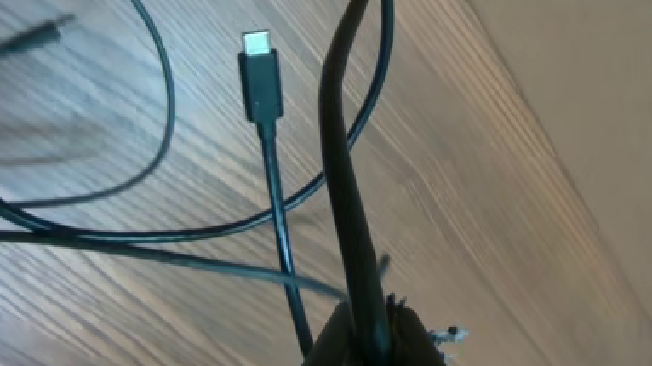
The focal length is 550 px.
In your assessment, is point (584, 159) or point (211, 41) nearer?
point (211, 41)

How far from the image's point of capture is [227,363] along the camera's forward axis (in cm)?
46.3

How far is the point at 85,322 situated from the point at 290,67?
231 millimetres

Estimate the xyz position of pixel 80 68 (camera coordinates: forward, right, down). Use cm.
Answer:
(36.4, -15.5, -7.3)

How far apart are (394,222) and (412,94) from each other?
0.121m

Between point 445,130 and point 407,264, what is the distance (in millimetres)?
136

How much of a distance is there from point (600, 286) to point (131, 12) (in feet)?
2.185

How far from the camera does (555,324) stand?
691 millimetres

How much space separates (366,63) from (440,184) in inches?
5.86

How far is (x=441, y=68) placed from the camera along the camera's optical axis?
51.4 centimetres

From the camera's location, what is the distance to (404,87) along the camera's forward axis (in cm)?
49.6

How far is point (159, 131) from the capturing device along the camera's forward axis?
39.7 centimetres

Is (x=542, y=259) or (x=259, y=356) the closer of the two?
(x=259, y=356)

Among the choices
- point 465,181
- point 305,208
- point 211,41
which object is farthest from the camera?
point 465,181

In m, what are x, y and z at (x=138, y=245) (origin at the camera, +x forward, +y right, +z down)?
(0.408, -0.130, 0.043)

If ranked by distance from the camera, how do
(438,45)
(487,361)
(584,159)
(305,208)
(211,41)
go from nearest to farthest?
(211,41)
(305,208)
(438,45)
(584,159)
(487,361)

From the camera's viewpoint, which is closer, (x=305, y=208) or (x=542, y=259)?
(x=305, y=208)

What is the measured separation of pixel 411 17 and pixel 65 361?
0.376 meters

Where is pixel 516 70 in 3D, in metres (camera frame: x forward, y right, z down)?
(0.553, 0.199, -0.117)

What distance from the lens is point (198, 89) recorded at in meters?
0.404

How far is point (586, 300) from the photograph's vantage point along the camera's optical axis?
0.718 metres

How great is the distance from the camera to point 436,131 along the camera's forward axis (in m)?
0.526

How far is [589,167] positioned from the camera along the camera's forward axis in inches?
23.78
